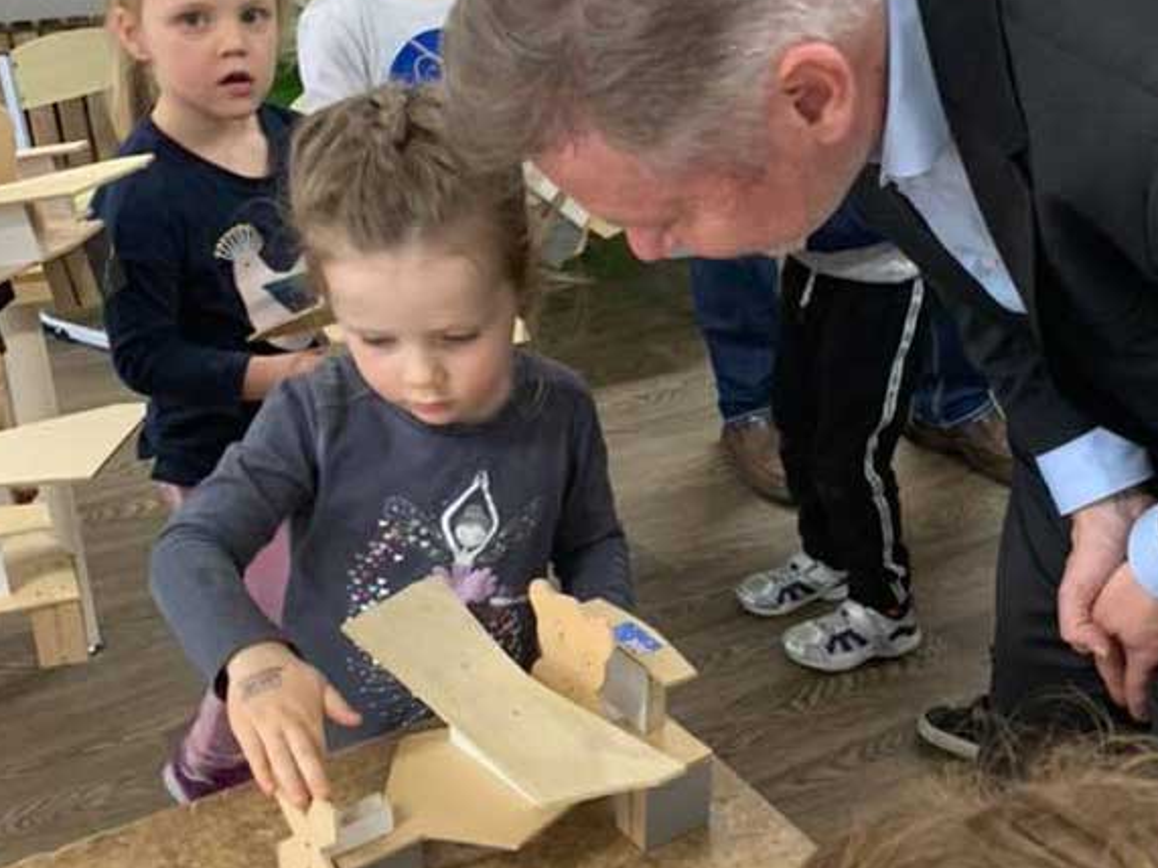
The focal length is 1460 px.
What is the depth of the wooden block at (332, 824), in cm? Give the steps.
Edges: (290, 835), (394, 816)
Physical span: about 6.6 cm
Apparent span = sqrt((394 - 290)^2 + (835 - 816)^2) = 106 px
Distance from the camera = focal length * physical span / apparent span = 1460 * 6.6 / 106 = 90.9 cm
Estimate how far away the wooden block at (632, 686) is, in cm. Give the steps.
Edges: (632, 654), (632, 732)
Physical span: about 5.4 cm
Apparent span = 732 - 654 = 78 px
Distance from the camera = focal length * physical span / apparent span = 1460 * 5.4 / 78 = 101.1 cm
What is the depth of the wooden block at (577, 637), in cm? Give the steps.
Edges: (537, 581), (594, 707)
Physical span: about 9.4 cm
Apparent span = sqrt((594 - 537)^2 + (707 - 581)^2) = 138 px
Distance from the camera = focal length * physical span / apparent span = 1460 * 9.4 / 138 = 99.4 cm
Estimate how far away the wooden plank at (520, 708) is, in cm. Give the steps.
Edges: (370, 605), (623, 794)
Physical span: about 20.4 cm
Apparent span = sqrt((623 - 370)^2 + (794 - 605)^2) = 316 px
Distance from the camera = focal length * physical span / apparent span = 1460 * 20.4 / 316 = 94.3 cm
